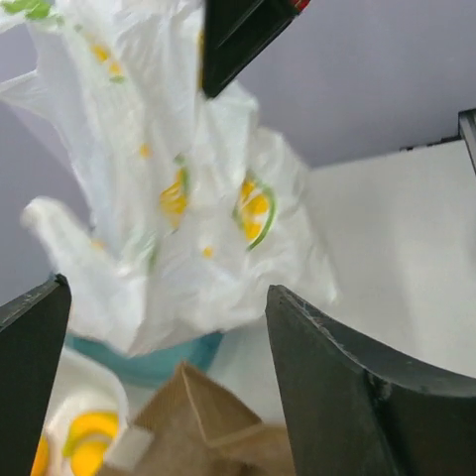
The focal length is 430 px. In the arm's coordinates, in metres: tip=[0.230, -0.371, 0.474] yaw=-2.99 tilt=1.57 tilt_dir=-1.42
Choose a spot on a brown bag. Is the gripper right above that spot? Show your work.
Brown bag: at (212, 440)
Going straight down, the gripper lands: below the image
Offset right in the image: about -0.071 m
Offset up in the image: about 0.011 m
Image right, in the arm's axes = (cos(yaw), sin(yaw)) = (cos(-2.99), sin(-2.99)) = (-0.989, -0.151)
Image up, in the arm's axes = (-sin(yaw), cos(yaw)) = (0.151, -0.989)
Move = offset right * image right + offset up * image up = -0.071 * (-0.989, -0.151) + 0.011 * (0.151, -0.989) = (0.072, 0.000) m
Goal = tip + move = (0.230, -0.371) + (0.072, 0.000) = (0.302, -0.371) m
Length of the move = sqrt(0.072^2 + 0.000^2) = 0.072 m
Lined up (within 0.02 m)? 0.072 >= 0.02, so no
